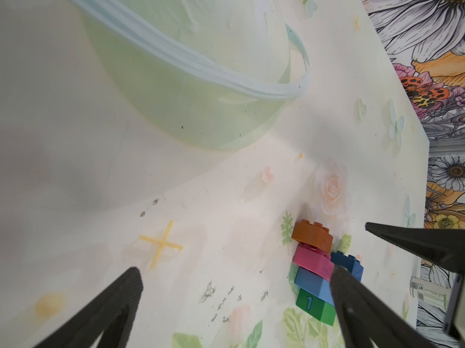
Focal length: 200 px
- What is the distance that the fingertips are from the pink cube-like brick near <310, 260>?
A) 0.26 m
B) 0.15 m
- B
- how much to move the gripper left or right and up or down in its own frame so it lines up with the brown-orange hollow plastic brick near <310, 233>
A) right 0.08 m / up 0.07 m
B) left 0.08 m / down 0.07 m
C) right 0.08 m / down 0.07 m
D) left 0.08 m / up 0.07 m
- C
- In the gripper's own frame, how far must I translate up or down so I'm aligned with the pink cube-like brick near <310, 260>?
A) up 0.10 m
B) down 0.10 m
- B
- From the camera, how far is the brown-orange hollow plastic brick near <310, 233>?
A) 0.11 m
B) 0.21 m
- B
